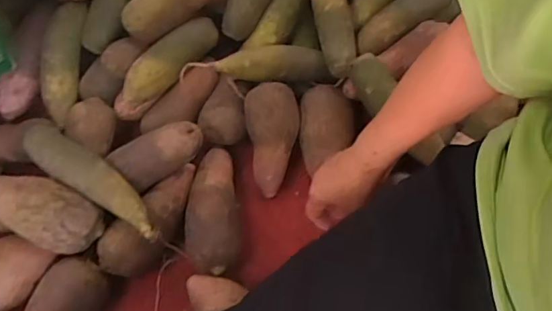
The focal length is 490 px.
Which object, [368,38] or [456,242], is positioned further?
[368,38]

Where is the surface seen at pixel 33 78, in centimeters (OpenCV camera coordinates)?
(-38.7, -12.4, 80.6)

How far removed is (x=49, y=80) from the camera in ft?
2.511

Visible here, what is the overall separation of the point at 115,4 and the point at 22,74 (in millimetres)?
186

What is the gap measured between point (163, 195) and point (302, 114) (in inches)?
9.11

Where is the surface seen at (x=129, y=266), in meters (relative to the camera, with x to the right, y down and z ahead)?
(-0.198, 0.149, 0.686)

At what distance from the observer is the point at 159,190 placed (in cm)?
70.7

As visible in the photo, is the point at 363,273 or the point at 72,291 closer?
the point at 363,273

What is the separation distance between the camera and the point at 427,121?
1.416 ft

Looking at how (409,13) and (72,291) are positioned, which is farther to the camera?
(409,13)

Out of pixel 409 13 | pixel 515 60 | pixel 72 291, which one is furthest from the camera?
pixel 409 13

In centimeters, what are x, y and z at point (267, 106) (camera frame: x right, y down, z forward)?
(-1.1, -7.1, 69.4)

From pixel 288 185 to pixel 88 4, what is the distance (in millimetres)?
426

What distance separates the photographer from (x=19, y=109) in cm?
80.2

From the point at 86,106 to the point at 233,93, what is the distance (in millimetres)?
216

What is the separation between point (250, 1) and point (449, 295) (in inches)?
19.67

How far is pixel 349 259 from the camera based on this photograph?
44.7cm

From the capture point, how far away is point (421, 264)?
439mm

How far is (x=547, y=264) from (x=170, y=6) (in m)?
0.606

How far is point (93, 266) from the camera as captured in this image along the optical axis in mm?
680

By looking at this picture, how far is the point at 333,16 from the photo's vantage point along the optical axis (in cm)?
71.1

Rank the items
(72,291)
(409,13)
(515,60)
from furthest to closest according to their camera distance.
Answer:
(409,13) → (72,291) → (515,60)

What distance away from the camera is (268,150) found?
0.720 m
